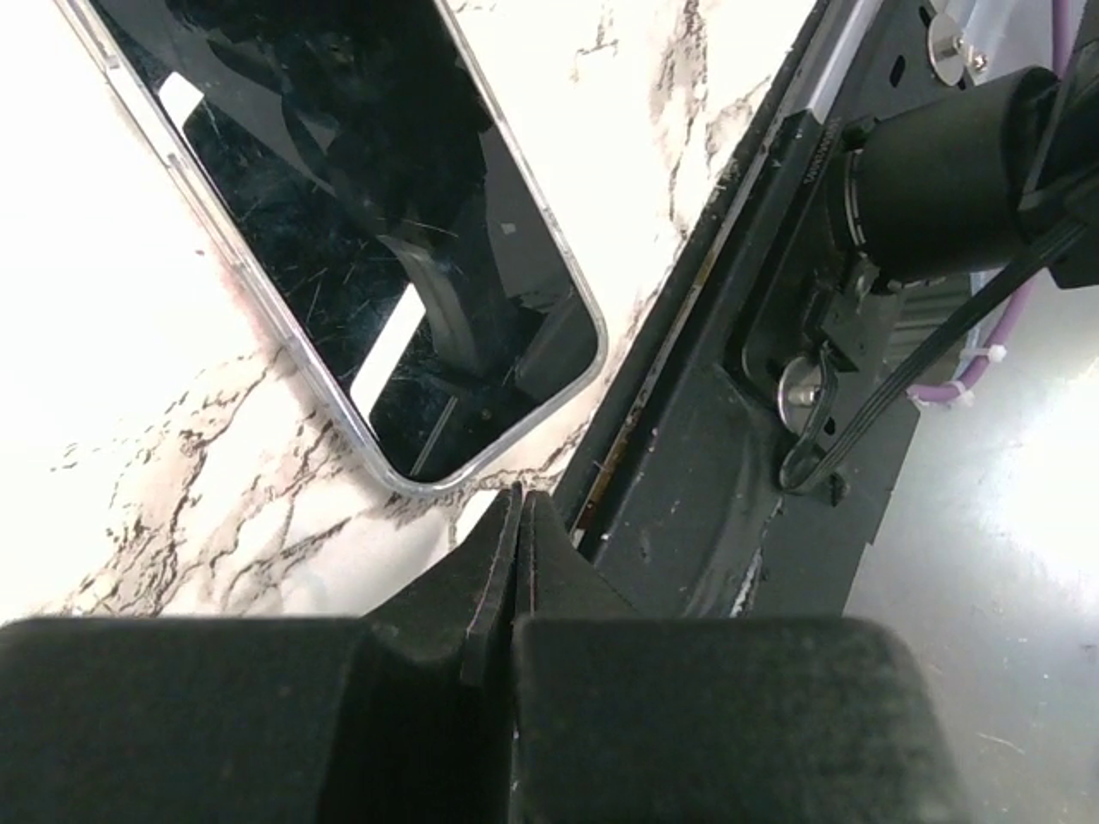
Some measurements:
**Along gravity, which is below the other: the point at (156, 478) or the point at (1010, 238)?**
point at (156, 478)

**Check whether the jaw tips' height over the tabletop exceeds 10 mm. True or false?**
true

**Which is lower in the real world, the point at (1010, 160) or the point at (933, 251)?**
point at (933, 251)

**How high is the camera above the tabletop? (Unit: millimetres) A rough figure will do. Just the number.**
159

